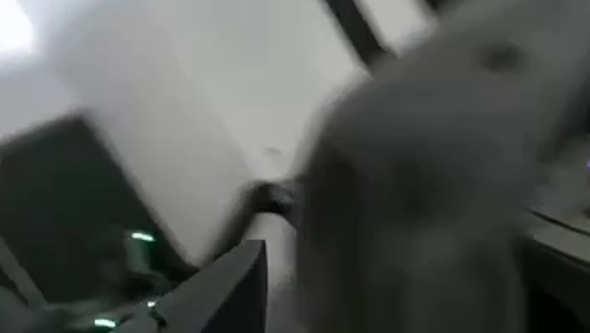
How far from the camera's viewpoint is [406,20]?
4.10m

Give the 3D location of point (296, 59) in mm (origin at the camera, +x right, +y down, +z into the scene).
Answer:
(21, -828, 4187)

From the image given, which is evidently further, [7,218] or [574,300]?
[7,218]

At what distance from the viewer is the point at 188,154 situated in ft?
12.72

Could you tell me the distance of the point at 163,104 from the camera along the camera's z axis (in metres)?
3.88

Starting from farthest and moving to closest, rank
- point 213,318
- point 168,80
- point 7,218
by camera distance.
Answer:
point 168,80, point 7,218, point 213,318

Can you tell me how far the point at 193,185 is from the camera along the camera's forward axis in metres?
3.93

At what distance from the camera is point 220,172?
12.372 feet

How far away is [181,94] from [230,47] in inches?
19.34

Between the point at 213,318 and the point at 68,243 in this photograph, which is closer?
the point at 213,318

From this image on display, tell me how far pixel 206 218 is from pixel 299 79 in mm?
1253

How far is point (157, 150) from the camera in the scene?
4.02 meters

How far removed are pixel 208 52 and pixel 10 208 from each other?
195.5cm

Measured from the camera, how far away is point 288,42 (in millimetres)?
4199

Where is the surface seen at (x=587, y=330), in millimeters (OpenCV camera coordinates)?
(38, 21, 67)

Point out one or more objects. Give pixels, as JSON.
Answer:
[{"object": "blurred hat", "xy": [454, 183]}]

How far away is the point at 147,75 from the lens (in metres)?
3.89
